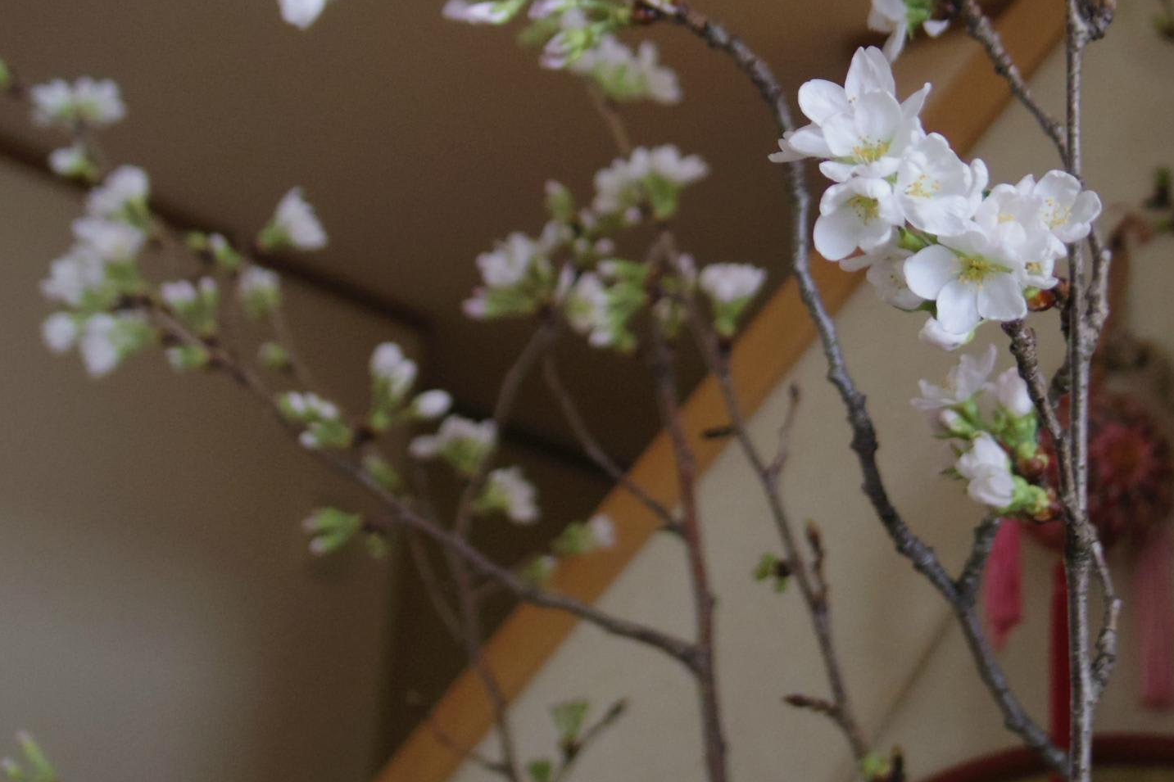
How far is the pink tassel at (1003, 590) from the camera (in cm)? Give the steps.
Endpoints: (1003, 519), (1003, 643)
Real size ≈ 9.9 cm
Size in pixels = 643 - 519 = 124 px
Focal length ≈ 1290 px
Distance from the camera = focal length × real size / size in pixels = 1290 × 9.9 / 124 = 103.0 cm
